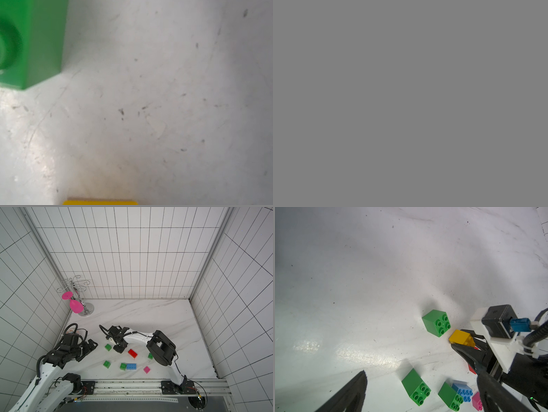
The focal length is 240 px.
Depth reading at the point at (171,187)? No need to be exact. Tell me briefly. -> Estimated at 100 millimeters.
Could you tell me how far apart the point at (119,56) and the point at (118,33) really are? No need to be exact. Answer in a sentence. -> I get 7 millimeters.
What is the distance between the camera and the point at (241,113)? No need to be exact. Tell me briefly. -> Roughly 97 millimeters.
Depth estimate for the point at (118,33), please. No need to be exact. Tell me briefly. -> Roughly 86 millimeters.
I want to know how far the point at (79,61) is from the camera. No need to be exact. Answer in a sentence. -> I'd estimate 86 millimeters.
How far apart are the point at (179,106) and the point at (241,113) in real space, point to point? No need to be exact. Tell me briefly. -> approx 23 millimeters
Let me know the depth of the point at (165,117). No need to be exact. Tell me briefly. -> Approximately 94 millimeters.
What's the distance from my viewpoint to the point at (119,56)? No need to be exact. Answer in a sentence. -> The camera is 88 millimeters from the point at (119,56).
